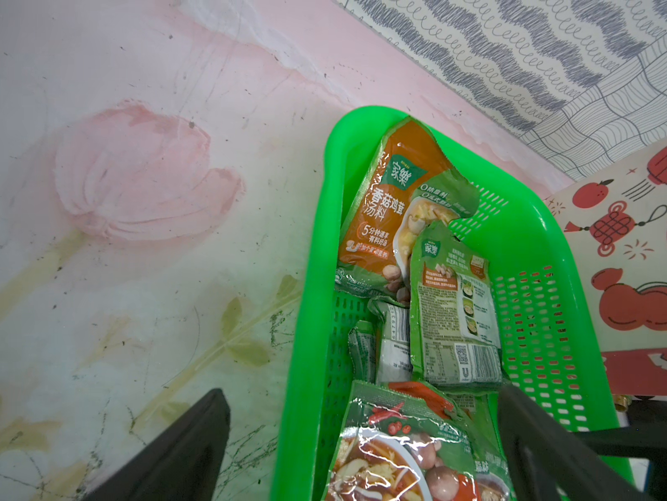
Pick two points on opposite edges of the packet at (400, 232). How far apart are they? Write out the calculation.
Physical span ≈ 12.7 cm
Edge pixels: (371, 296), (440, 150)
Span in pixels = √((440 − 371)² + (296 − 150)²) = 161 px
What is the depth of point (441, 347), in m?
0.24
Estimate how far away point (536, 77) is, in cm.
48.0
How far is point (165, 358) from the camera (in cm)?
17.5
